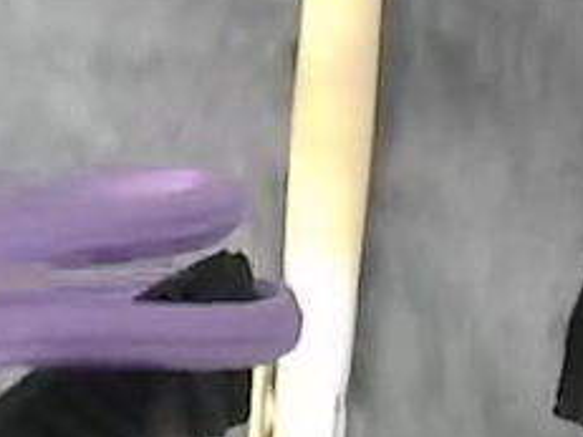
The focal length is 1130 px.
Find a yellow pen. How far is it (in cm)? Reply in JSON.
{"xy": [339, 56], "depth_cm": 15.9}
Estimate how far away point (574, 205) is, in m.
0.169
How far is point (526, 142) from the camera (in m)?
0.167
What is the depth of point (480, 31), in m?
0.165
